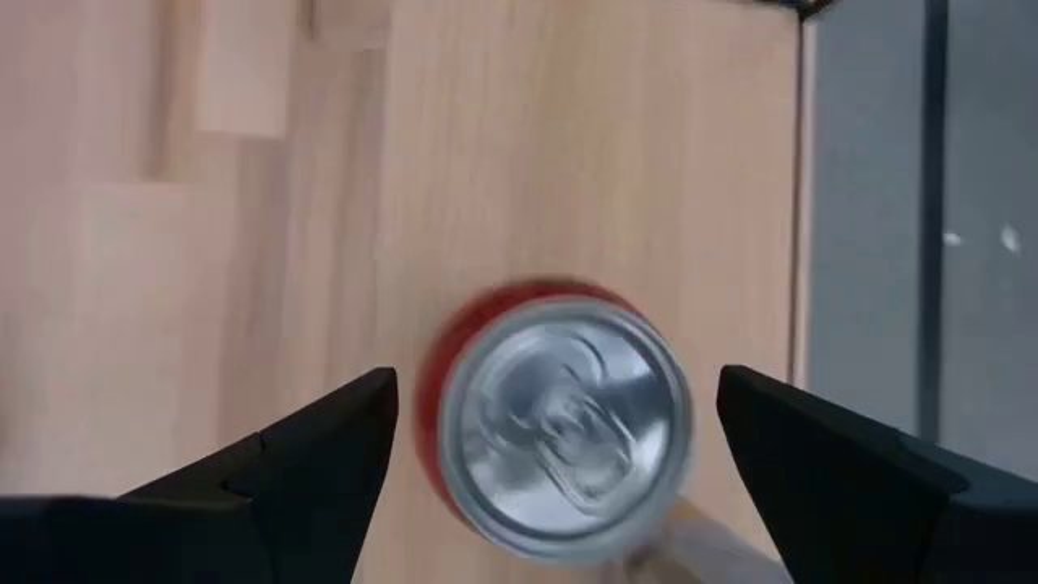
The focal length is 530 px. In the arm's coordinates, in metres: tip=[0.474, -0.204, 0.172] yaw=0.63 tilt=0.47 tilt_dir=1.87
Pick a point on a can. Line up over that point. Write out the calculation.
Can: pixel (539, 364)
Going straight down, the gripper lands at: (508, 364)
Offset right in the picture ~ 0.011 m
Offset up in the picture ~ 0.000 m
Picture right, in the arm's axes = (cos(yaw), sin(yaw)) = (cos(0.63), sin(0.63)) = (0.808, 0.589)
Picture up, in the arm's axes = (-sin(yaw), cos(yaw)) = (-0.589, 0.808)
Move = offset right * picture right + offset up * picture up = 0.011 * (0.808, 0.589) + 0.000 * (-0.589, 0.808) = (0.009, 0.006) m
Target = tip + move = (0.474, -0.204) + (0.009, 0.006) = (0.483, -0.198) m
Distance to move = sqrt(0.009**2 + 0.006**2) = 0.011 m
Already lined up (within 0.02 m)? 0.011 < 0.02, so yes
